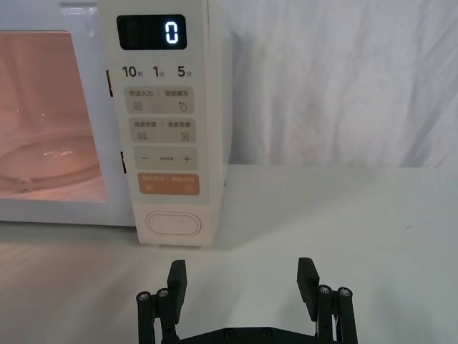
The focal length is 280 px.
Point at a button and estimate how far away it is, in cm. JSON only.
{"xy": [164, 223], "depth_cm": 29.2}
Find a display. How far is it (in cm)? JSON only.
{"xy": [142, 32], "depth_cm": 21.4}
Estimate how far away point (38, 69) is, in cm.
52.8
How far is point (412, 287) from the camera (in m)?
0.270
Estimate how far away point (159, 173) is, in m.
0.265
